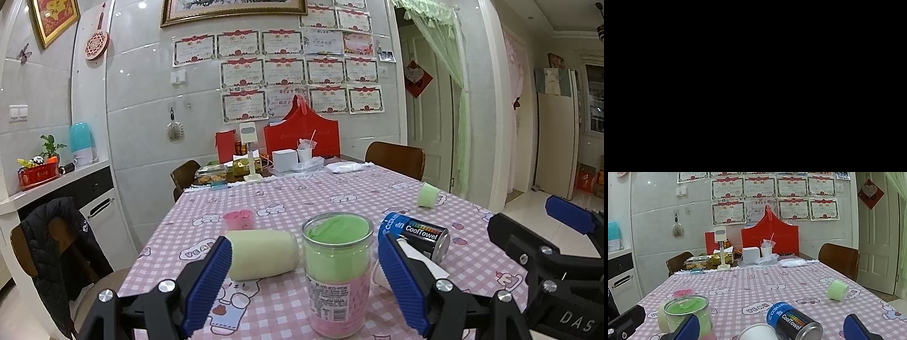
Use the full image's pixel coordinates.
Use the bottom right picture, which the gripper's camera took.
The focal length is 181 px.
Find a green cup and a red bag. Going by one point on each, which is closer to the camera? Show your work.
Green cup: at (837, 289), depth ≈ 49.2 cm
Red bag: at (786, 237), depth ≈ 129.6 cm
Depths: 49.2 < 129.6
Answer: green cup
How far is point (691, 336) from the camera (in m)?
0.098
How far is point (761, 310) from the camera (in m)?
0.488
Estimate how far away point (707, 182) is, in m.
1.324
